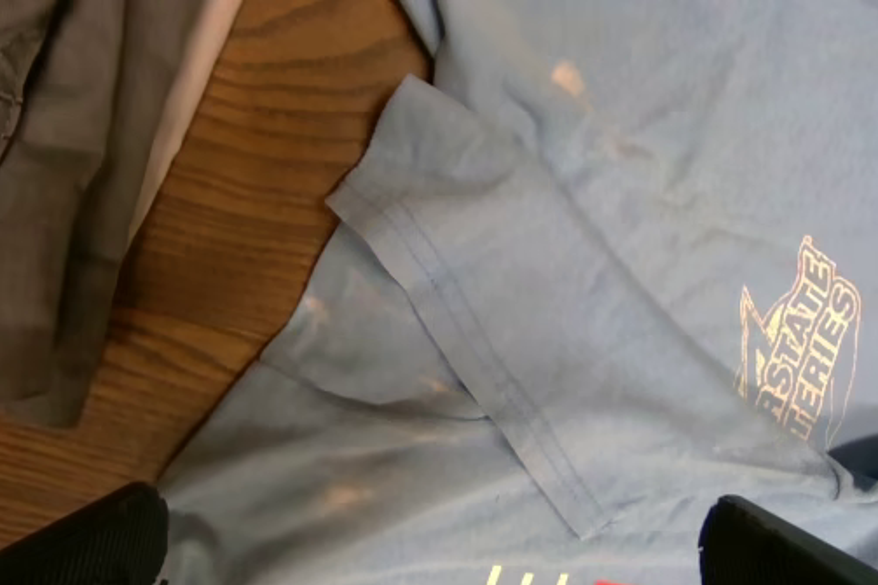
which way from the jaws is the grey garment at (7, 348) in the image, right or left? left
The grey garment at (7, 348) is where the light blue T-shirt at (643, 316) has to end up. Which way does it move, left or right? left
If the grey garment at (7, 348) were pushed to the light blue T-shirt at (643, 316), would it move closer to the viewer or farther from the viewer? farther
